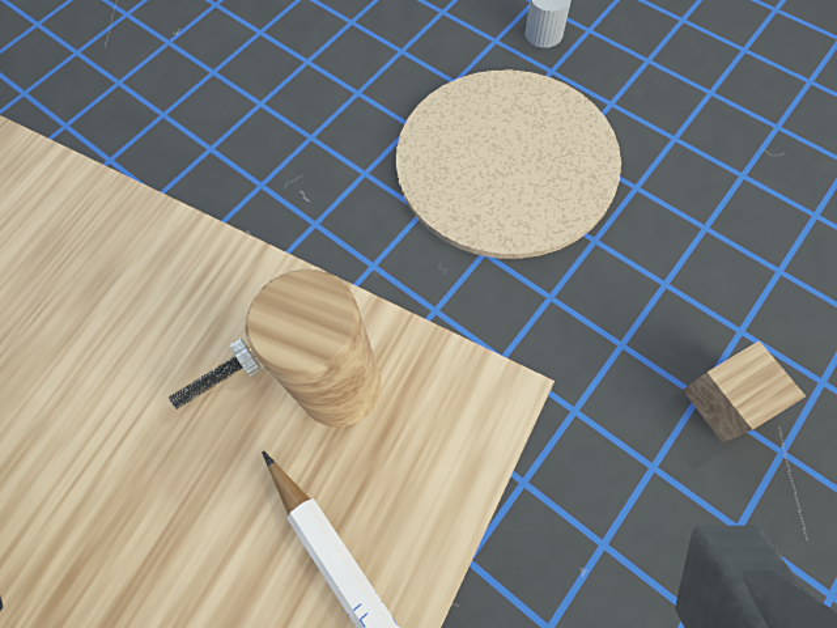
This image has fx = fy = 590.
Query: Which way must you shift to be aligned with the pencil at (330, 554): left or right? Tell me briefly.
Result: From what I can see, left.
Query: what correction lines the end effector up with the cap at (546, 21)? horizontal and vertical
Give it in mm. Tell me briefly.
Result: It needs 69 mm to the right and 87 mm up.
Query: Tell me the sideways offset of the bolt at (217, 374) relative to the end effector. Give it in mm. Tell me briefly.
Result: 60 mm to the left, more or less.
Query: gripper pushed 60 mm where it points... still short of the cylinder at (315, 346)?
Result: Yes
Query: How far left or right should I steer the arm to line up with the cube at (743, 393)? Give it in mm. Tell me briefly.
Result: 116 mm to the right, approximately.
